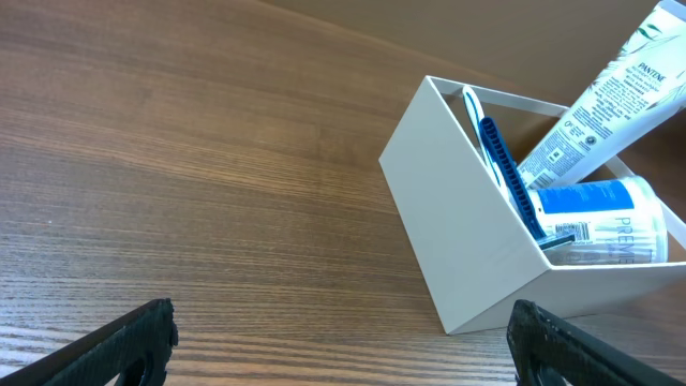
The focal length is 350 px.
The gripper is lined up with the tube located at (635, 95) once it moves 0.230 meters to the right and 0.022 meters up.
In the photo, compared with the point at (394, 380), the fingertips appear higher.
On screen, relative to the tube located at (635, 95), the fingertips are lower.
